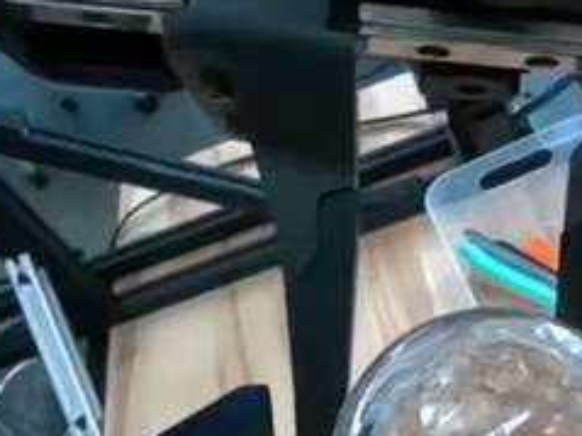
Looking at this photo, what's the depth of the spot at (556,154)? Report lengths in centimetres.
The camera is 58.7 centimetres from the spot at (556,154).
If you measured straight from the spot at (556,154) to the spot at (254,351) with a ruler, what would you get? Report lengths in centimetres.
The distance is about 27.8 centimetres.
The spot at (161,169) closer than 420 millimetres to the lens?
no
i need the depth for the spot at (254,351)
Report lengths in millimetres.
The camera is 624 millimetres from the spot at (254,351).
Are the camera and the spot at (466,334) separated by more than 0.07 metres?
yes
